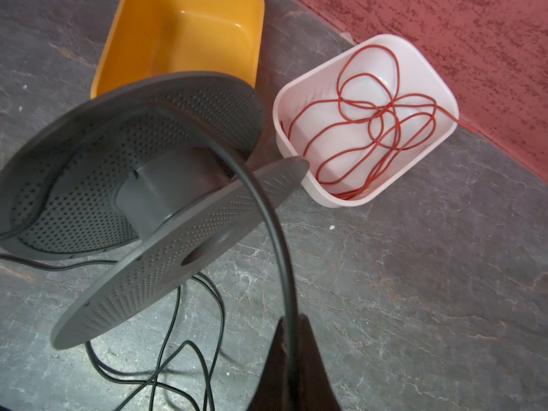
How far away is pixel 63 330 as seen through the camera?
4.44 inches

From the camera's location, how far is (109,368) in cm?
25.6

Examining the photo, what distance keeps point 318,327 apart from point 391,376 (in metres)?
0.107

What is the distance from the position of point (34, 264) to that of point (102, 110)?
0.259 meters

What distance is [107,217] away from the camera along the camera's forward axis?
17.9cm

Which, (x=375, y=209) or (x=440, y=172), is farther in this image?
(x=440, y=172)

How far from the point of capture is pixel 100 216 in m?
0.174

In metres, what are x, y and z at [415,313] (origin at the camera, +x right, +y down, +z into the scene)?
(0.190, 0.135, 0.300)

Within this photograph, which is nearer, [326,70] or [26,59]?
[326,70]

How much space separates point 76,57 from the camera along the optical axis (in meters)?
0.327

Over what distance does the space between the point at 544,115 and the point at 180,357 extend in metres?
0.586

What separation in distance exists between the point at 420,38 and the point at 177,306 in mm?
493

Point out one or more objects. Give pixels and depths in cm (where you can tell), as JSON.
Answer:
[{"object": "white tray", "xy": [420, 152], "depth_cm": 28.1}, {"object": "thin black cable", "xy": [273, 228]}, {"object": "yellow tray", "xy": [177, 35], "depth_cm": 34.7}]

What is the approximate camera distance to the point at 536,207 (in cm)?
35.6

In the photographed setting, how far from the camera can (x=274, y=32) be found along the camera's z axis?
37.3 cm

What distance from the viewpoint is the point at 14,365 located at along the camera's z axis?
250 millimetres

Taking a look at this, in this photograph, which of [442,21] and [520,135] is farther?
[520,135]

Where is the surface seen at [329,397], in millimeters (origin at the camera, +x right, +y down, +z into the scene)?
(14, 46, 59)
